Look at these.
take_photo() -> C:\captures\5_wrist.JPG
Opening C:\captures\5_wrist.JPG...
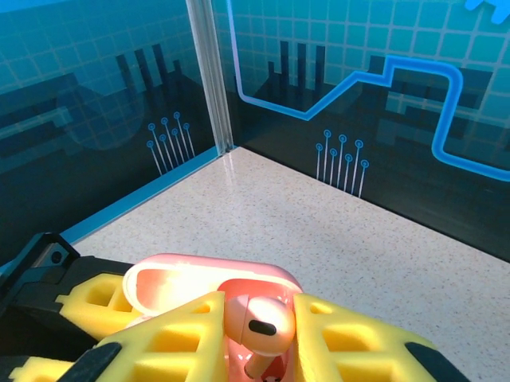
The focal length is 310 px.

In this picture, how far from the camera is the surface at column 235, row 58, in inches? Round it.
29
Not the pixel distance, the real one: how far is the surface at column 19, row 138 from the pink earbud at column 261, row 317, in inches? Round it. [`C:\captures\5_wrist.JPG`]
27
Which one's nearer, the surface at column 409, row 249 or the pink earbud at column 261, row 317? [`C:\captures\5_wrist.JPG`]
pink earbud at column 261, row 317
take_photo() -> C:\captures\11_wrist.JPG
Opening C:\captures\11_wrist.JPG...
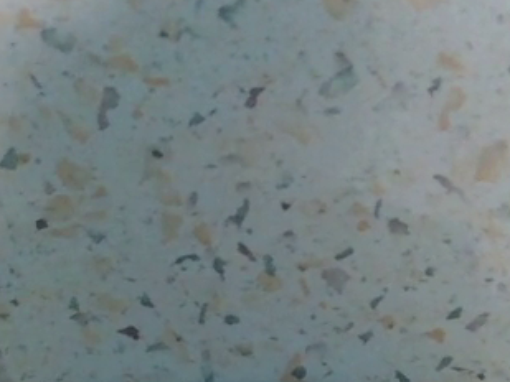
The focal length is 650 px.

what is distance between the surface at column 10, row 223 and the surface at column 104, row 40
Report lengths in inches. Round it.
1
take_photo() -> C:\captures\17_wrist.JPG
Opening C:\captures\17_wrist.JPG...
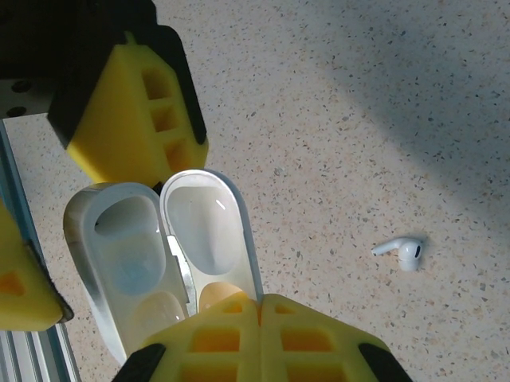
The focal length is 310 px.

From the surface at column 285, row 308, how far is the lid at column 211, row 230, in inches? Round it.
1
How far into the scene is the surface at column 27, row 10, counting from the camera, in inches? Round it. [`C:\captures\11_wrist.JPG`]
3
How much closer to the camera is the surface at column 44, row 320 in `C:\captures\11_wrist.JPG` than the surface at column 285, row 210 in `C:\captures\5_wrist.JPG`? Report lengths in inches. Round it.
23
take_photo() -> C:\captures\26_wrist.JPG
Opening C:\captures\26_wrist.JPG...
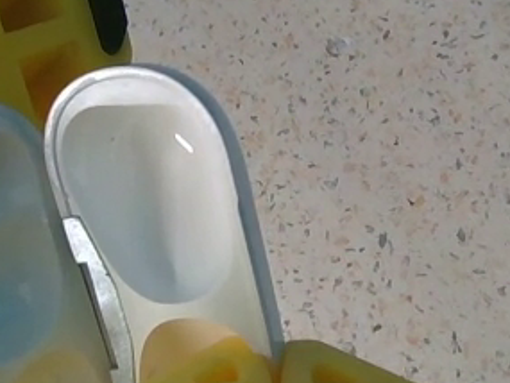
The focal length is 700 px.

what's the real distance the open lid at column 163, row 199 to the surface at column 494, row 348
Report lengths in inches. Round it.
7
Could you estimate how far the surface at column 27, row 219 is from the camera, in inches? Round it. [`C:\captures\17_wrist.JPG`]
15
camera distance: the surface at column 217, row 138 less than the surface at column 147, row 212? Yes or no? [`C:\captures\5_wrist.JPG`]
no
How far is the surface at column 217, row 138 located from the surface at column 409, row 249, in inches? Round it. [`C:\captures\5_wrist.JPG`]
23
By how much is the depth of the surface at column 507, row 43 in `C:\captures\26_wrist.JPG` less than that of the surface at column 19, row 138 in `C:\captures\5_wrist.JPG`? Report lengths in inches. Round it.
13
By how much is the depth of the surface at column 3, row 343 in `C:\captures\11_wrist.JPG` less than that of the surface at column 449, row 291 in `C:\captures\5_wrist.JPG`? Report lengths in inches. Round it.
16
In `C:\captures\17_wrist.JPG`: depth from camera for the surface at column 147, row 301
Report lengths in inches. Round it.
3
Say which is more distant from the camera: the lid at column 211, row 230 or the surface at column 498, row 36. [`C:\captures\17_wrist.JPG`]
surface at column 498, row 36
